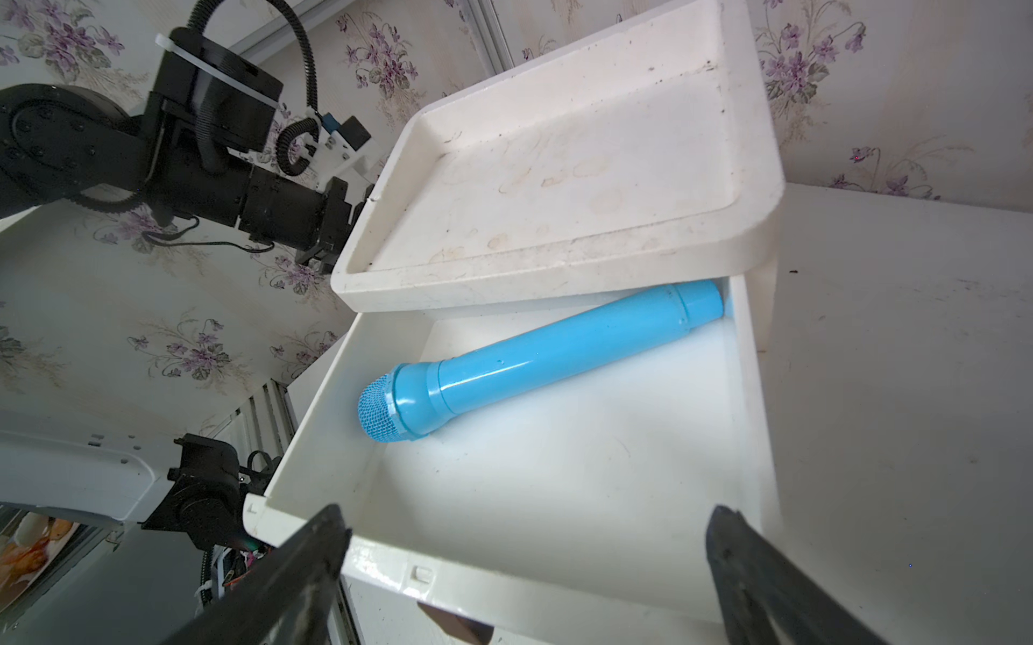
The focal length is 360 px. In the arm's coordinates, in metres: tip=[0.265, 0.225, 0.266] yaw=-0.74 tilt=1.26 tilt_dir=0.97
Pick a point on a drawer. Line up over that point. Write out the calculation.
Drawer: pixel (559, 491)
Where the gripper would land: (655, 636)
Offset right in the image: about -0.017 m
Offset up in the image: about 0.044 m
Image right, in the arm's axes = (cos(yaw), sin(yaw)) = (cos(-0.74), sin(-0.74)) = (0.738, -0.674)
Image up, in the arm's axes = (-sin(yaw), cos(yaw)) = (0.674, 0.738)
Move = offset right * image right + offset up * image up = -0.017 * (0.738, -0.674) + 0.044 * (0.674, 0.738) = (0.017, 0.044) m
Target = tip + move = (0.265, 0.225) + (0.017, 0.044) = (0.282, 0.269) m
Length of the move = sqrt(0.017^2 + 0.044^2) = 0.047 m
Lined up already (within 0.02 m)? 0.047 >= 0.02, so no
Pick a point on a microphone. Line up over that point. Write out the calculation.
Microphone: pixel (537, 357)
Where the gripper would land: (655, 636)
Offset right in the image: about -0.018 m
Offset up in the image: about 0.108 m
Image right, in the arm's axes = (cos(yaw), sin(yaw)) = (cos(-0.74), sin(-0.74)) = (0.738, -0.674)
Image up, in the arm's axes = (-sin(yaw), cos(yaw)) = (0.674, 0.738)
Move = offset right * image right + offset up * image up = -0.018 * (0.738, -0.674) + 0.108 * (0.674, 0.738) = (0.060, 0.092) m
Target = tip + move = (0.265, 0.225) + (0.060, 0.092) = (0.325, 0.317) m
Length of the move = sqrt(0.060^2 + 0.092^2) = 0.110 m
Lined up already (within 0.02 m)? 0.110 >= 0.02, so no
